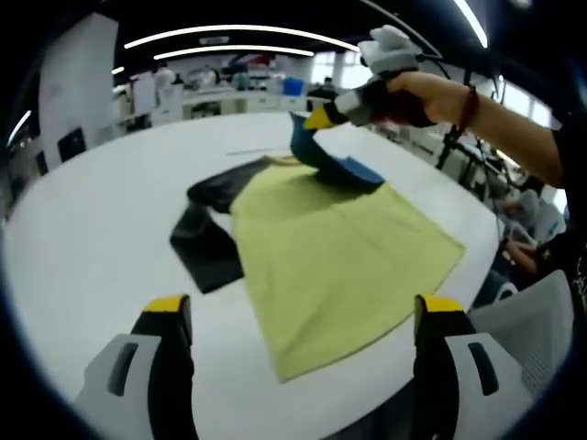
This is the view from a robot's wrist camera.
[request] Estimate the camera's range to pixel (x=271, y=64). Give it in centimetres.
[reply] Along the camera's viewing axis, pixel (x=271, y=64) is 469.2 cm out.
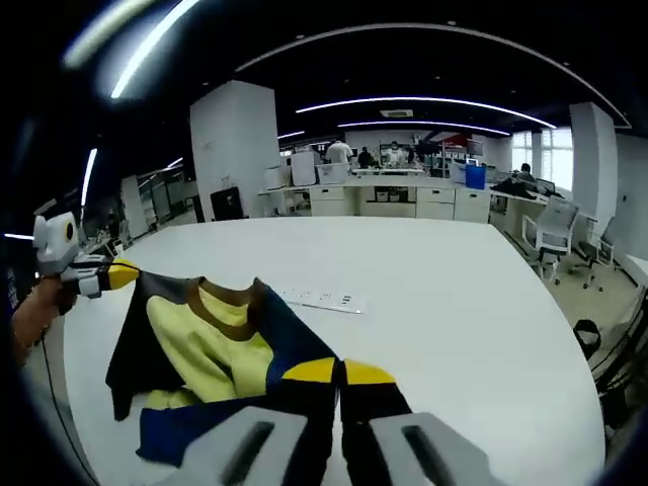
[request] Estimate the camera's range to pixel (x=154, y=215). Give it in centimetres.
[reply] Along the camera's viewing axis, pixel (x=154, y=215) is 402.3 cm out.
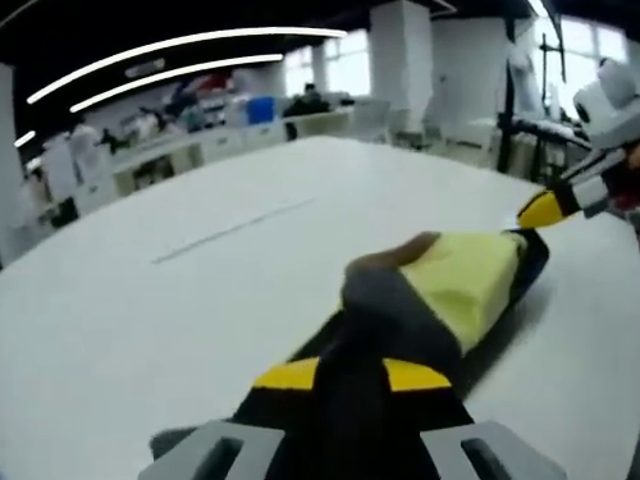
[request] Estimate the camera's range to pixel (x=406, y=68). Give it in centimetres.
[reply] Along the camera's viewing axis, pixel (x=406, y=68) is 339.5 cm out.
